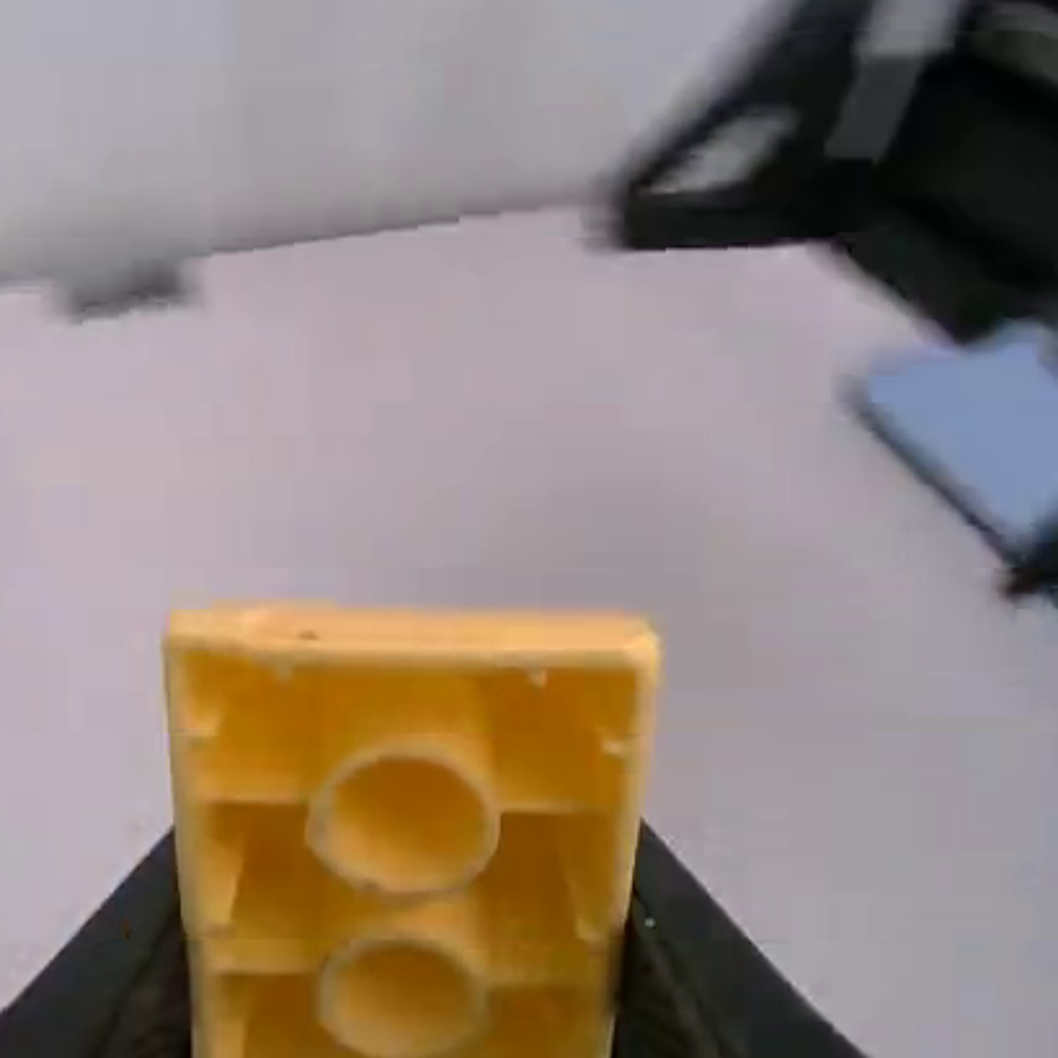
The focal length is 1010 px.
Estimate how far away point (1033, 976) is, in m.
0.373
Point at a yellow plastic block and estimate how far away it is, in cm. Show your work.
Position in the image: (409, 925)
Endpoints: (176, 854), (636, 854)
Size in the image = 636 - 176 = 460 px
Physical size ~ 3.4 cm
Distance = focal length * physical size / size in the image = 1010 * 3.4 / 460 = 7.5 cm
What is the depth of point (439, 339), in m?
0.518
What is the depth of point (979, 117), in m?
0.215
